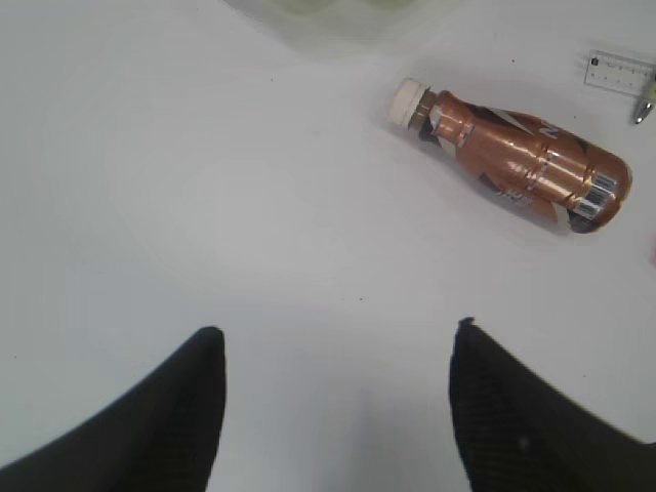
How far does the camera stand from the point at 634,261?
1.229ft

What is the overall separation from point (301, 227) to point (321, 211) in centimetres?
1.9

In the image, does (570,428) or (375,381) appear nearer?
(570,428)

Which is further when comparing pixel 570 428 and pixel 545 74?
pixel 545 74

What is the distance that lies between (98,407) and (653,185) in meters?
0.435

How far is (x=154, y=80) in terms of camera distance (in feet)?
1.279

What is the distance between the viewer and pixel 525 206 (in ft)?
1.155

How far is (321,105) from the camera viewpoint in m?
0.388

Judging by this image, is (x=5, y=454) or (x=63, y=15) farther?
(x=63, y=15)

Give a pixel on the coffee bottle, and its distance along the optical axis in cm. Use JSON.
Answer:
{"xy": [523, 165], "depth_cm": 33.2}

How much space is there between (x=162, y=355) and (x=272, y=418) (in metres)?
0.090

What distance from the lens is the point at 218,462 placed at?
35.3 cm

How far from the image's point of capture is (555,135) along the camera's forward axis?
0.332m

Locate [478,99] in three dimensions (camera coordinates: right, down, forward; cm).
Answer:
(11.5, -9.9, 39.0)

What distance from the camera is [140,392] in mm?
88

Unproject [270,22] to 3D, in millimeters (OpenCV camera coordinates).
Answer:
(-45, -162, 397)

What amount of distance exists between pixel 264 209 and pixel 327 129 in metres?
0.078

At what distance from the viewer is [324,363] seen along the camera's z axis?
363 mm
